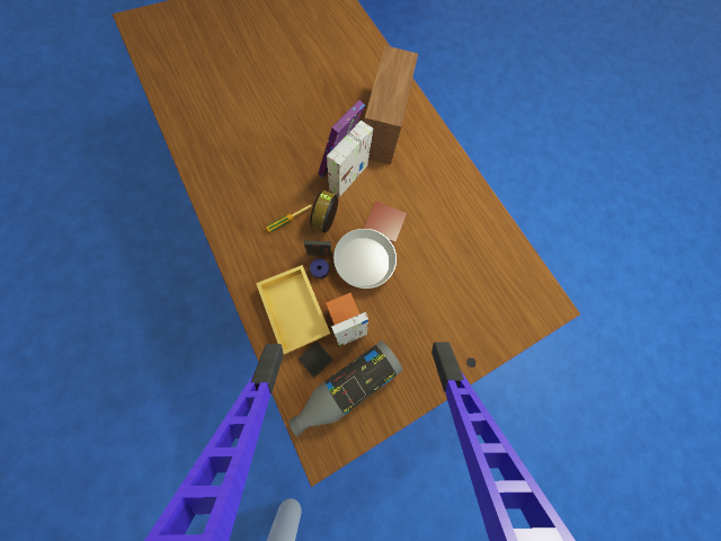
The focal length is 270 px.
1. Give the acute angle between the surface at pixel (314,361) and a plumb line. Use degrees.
90
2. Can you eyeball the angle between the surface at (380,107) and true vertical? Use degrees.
90
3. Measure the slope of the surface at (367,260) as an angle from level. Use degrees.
0
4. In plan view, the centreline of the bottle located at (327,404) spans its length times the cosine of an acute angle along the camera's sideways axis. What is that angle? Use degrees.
34
